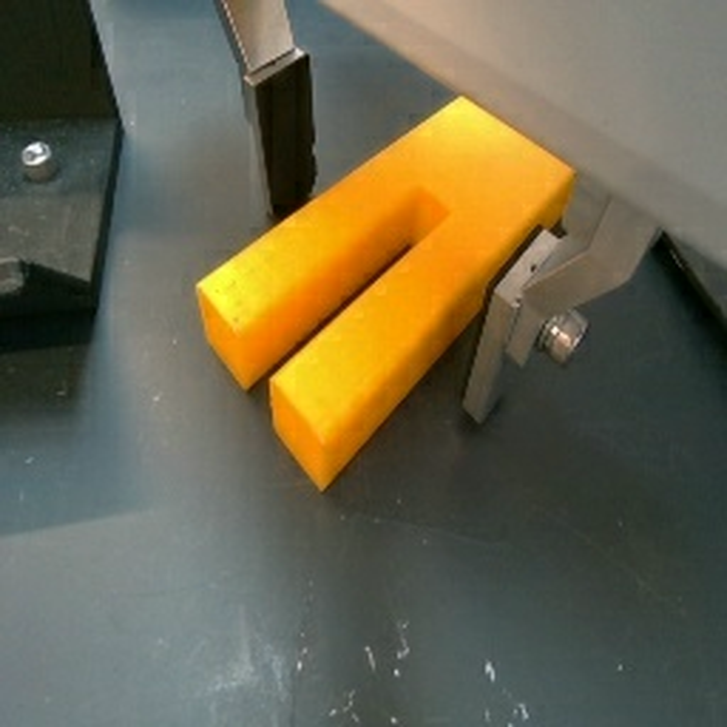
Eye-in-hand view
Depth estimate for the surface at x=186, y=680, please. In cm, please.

9.6

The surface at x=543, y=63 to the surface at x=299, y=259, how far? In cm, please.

8.1

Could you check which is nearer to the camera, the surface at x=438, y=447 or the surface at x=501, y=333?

surface at x=501, y=333

